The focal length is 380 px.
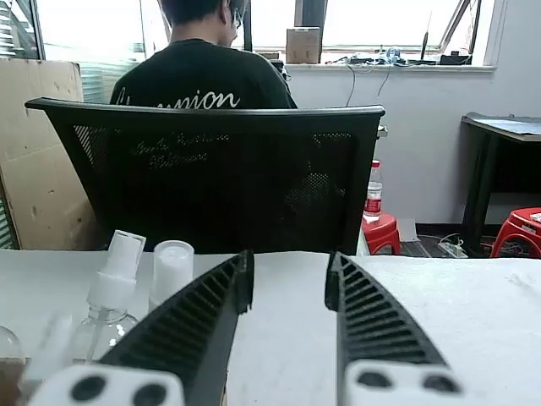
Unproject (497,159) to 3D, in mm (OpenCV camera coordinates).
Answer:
(1111, -220, 1940)

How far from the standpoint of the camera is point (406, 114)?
204.6 centimetres

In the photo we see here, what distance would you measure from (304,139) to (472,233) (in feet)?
5.749

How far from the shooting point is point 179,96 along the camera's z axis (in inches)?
27.30

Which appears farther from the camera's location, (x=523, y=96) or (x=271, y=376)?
(x=523, y=96)

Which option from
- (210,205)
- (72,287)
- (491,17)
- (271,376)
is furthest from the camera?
(491,17)

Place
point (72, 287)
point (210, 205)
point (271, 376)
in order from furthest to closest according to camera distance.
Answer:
point (210, 205), point (72, 287), point (271, 376)

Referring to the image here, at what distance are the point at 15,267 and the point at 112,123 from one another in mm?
228

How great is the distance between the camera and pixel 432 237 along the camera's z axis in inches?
84.29

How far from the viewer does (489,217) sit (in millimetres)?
2045

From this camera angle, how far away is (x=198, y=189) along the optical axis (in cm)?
61.5

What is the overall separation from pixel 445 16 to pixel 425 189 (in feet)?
3.046

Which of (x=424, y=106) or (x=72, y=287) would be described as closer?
(x=72, y=287)

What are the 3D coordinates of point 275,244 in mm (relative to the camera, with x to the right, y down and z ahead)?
(-5, 74, 669)

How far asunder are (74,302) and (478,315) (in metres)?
0.422

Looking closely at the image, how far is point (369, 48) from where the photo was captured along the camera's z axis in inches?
83.67

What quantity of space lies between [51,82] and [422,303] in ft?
4.335

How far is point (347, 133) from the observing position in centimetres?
55.2

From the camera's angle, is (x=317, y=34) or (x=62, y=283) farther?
(x=317, y=34)

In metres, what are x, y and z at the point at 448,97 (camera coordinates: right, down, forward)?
(0.894, -0.552, 2.009)

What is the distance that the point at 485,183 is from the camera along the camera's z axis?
1.936 meters

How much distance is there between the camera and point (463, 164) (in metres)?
2.112

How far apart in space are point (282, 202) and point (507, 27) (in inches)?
76.00
